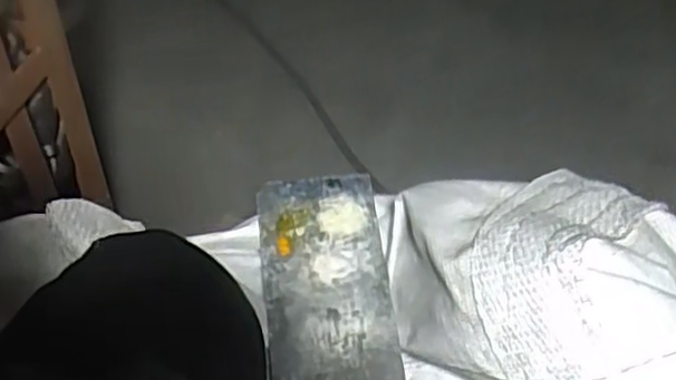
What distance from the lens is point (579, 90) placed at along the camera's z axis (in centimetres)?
159.5

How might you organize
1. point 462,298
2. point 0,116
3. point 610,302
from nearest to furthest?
point 610,302, point 462,298, point 0,116

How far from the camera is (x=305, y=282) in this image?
2.371 feet

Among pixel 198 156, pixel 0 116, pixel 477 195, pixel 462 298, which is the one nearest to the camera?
pixel 462 298

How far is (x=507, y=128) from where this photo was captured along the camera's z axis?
164.0 cm

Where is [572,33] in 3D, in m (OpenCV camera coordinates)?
(0.471, -0.315, 1.608)

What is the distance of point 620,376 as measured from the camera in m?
0.535

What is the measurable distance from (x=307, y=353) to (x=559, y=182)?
26.8 cm

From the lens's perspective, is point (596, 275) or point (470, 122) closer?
point (596, 275)

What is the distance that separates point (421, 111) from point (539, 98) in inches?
9.44

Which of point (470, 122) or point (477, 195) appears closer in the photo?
point (477, 195)

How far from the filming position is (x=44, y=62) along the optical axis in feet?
2.870

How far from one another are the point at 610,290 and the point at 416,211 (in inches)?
7.04

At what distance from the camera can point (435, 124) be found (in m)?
1.672

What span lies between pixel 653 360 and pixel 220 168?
1.159 m

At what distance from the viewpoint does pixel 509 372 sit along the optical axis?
0.599m

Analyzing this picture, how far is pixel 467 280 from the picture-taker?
0.611 metres

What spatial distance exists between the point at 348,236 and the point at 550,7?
1027 millimetres

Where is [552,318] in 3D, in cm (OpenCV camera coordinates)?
(15.0, 9.0, 55.9)

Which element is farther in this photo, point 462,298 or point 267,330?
point 267,330

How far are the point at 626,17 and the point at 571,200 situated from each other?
1.037m

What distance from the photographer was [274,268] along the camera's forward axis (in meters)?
0.728

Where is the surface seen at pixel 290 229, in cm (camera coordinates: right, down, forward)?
(-4.6, 3.8, 74.3)
